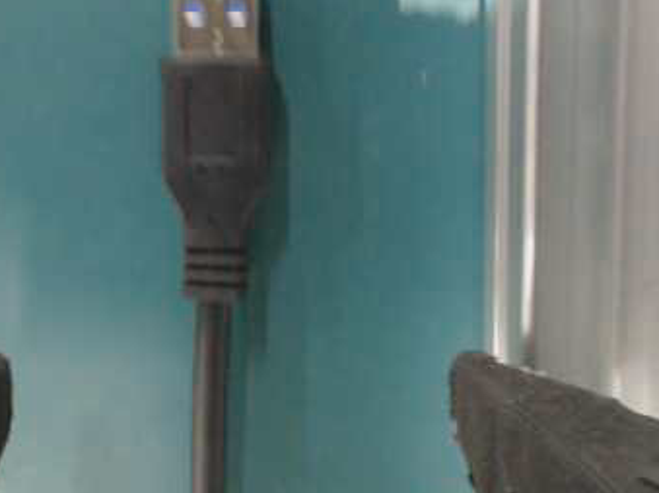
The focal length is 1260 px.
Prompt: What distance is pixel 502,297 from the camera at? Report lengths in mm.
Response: 178 millimeters

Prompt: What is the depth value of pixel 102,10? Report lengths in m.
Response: 0.181 meters

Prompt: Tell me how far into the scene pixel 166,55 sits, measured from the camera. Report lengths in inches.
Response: 7.2 inches

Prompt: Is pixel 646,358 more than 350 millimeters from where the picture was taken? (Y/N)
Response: N

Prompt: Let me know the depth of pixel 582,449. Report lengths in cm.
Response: 11.2 centimeters

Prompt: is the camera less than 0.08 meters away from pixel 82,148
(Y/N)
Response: N

